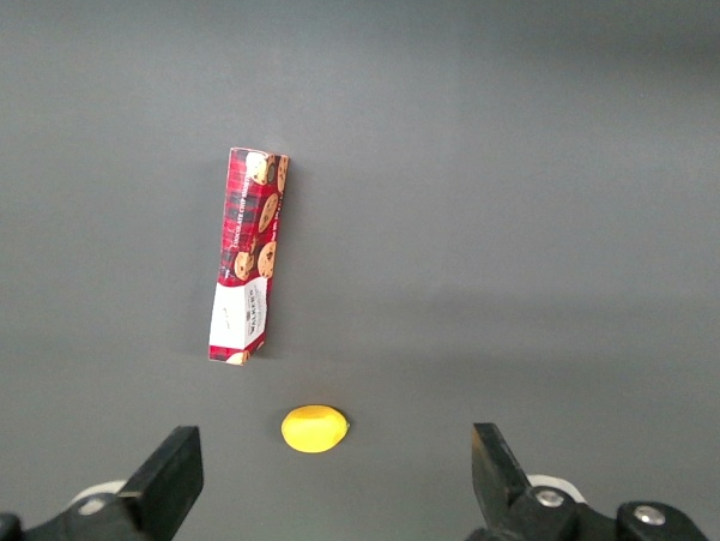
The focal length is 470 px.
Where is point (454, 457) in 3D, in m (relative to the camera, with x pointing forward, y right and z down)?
(0.628, 0.130, 0.256)

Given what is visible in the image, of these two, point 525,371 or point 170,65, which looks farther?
point 525,371

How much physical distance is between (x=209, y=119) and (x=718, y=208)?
2.016 feet

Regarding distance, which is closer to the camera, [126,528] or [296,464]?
[126,528]

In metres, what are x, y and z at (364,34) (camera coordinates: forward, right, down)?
(0.515, 0.005, -0.260)

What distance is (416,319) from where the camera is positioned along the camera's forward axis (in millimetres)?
582

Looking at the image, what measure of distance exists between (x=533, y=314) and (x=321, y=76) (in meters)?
0.383

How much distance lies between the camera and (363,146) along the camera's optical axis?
54.0 centimetres

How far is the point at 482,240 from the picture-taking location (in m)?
0.562

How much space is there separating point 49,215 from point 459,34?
1.699 ft

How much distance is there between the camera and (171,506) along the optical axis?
0.390 feet

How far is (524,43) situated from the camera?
0.516 m

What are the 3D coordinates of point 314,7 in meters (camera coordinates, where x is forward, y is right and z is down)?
(0.510, -0.050, -0.286)

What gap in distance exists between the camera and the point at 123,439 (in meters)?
0.611

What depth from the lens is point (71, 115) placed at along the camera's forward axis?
53.3cm

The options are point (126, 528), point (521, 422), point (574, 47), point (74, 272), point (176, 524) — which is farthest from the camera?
point (521, 422)

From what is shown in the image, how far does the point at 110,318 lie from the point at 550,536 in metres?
0.603

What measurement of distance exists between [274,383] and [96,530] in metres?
0.521

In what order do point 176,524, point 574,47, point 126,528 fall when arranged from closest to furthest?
point 126,528 < point 176,524 < point 574,47

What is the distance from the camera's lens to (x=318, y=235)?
561 millimetres

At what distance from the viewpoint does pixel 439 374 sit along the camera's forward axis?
0.596m

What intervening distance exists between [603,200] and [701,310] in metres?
0.197

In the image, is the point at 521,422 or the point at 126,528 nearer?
the point at 126,528
